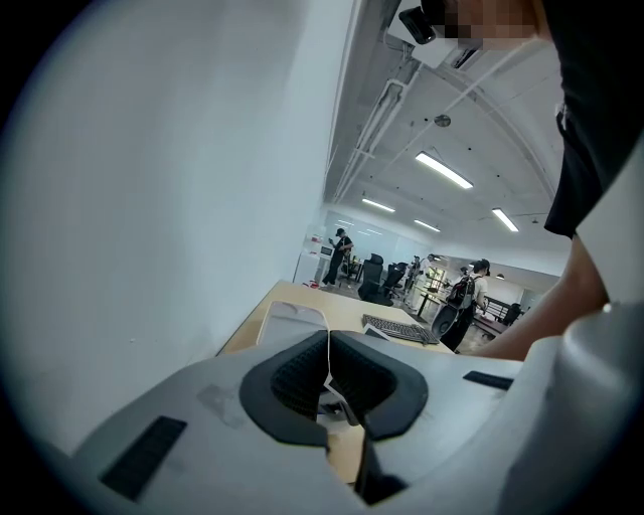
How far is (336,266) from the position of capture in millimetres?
3601

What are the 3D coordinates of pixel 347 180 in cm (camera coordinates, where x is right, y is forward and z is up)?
(58.0, 349.6, 188.7)

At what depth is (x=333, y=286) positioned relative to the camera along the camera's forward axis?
3.785 meters

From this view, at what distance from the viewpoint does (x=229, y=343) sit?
0.355m

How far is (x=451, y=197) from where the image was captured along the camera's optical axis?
350.3 centimetres

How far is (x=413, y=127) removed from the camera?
1.928 m

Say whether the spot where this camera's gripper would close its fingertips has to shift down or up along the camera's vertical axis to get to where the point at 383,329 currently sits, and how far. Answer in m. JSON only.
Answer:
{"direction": "down", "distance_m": 0.302}

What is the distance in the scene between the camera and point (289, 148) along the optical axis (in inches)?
17.22

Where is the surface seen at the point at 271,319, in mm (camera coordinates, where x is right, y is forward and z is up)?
(-154, 409, -183)

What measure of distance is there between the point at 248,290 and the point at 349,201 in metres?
4.624

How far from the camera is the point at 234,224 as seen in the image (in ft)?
0.952

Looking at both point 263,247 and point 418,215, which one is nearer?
point 263,247

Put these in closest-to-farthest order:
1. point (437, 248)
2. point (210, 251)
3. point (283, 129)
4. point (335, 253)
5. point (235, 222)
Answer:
point (210, 251)
point (235, 222)
point (283, 129)
point (335, 253)
point (437, 248)

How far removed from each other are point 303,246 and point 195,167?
1970 millimetres

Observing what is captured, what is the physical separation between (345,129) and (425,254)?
14.374ft

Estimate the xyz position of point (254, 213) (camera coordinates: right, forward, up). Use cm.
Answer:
(-18.3, 36.7, 11.2)

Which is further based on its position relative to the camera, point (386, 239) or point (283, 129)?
point (386, 239)

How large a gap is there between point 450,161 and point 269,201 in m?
3.806

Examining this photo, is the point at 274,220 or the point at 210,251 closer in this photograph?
the point at 210,251

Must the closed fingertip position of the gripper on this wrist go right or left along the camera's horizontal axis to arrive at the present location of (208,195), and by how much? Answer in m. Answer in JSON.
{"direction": "left", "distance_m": 0.181}

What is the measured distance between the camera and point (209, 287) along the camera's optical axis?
9.83 inches

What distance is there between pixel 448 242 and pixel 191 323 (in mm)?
6195

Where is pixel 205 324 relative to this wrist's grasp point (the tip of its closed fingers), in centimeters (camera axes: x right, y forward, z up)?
(-25.1, 14.0, -8.6)

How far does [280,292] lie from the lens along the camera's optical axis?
0.822m

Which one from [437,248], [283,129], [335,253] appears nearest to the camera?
[283,129]

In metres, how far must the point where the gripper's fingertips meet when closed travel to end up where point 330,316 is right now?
0.652

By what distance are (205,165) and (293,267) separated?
5.310 ft
